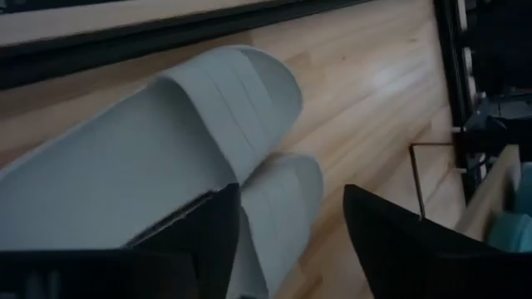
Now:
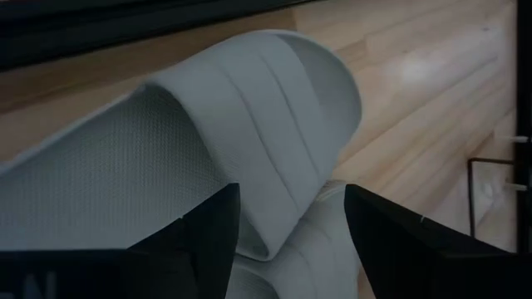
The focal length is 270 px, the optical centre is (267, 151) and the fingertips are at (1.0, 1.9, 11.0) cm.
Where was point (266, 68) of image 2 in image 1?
[231, 70]
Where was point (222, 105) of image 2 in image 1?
[207, 93]
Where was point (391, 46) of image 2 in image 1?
[329, 55]
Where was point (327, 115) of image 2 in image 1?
[277, 104]
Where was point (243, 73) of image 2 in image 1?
[217, 74]
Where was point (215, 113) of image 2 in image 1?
[204, 97]
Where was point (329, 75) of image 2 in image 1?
[277, 76]
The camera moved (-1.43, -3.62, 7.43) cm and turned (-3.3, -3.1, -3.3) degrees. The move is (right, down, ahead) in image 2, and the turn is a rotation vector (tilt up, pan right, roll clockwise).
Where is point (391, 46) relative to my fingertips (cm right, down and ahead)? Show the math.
In image 1: (329, 55)
Lens distortion: small
Without the rotation = (329, 55) rotated by (3.3, 3.1, 3.3) degrees = (352, 40)
Parallax in x = 352 - 391 = -39 px
Pixels from centre = 352 - 267 = 85 px
Depth = (focal length × move right - pixels from centre × move ahead) / parallax = (270 × (-1.43) - 85 × 7.43) / (-39) = (-386.1 - 631.55) / (-39) = -1017.65 / (-39) = 26.1 cm
Right of the camera ≈ 12.1 cm
Down from the camera ≈ -10.4 cm
From the fingertips = (right, down, depth) - fingertips = (12.1, -10.4, 26.1) - (1.0, 1.9, 11.0) = (11.1, -12.3, 15.1) cm
Between the fingers? no
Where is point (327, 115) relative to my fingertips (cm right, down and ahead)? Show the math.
In image 1: (277, 104)
Lens distortion: small
Without the rotation = (277, 104) rotated by (3.3, 3.1, 3.3) degrees = (295, 89)
Parallax in x = 295 - 327 = -32 px
Pixels from centre = 295 - 267 = 28 px
Depth = (focal length × move right - pixels from centre × move ahead) / parallax = (270 × (-1.43) - 28 × 7.43) / (-32) = (-386.1 - 208.04) / (-32) = -594.14 / (-32) = 18.6 cm
Right of the camera = (x - centre x) × depth / focal length = (327 - 267) × 18.6 / 270 = 4.1 cm
Down from the camera = (y - centre y) × depth / focal length = (115 - 151) × 18.6 / 270 = -2.5 cm
From the fingertips = (right, down, depth) - fingertips = (4.1, -2.5, 18.6) - (1.0, 1.9, 11.0) = (3.1, -4.4, 7.6) cm
Between the fingers? no
